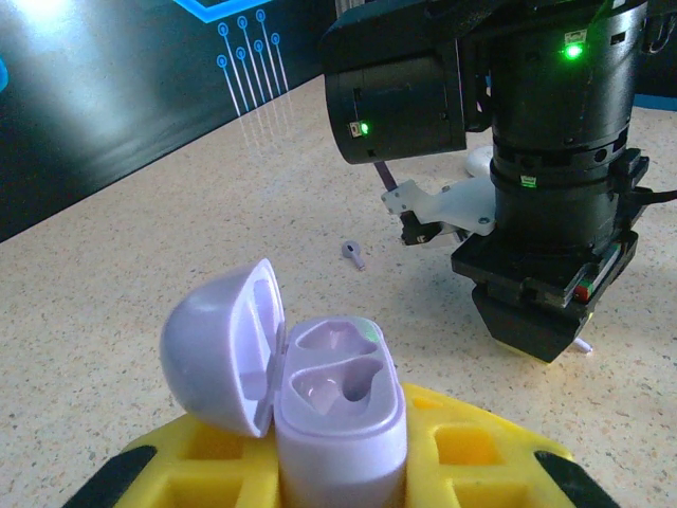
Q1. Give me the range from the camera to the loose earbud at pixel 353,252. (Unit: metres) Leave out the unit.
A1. 0.362

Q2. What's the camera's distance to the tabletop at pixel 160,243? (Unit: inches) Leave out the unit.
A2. 16.9

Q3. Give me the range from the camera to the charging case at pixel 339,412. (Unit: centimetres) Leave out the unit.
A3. 5.9

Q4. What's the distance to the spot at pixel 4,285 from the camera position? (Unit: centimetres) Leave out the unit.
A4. 41.6

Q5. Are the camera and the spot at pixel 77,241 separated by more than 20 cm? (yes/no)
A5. yes

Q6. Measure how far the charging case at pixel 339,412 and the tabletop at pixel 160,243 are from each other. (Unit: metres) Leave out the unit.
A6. 0.417

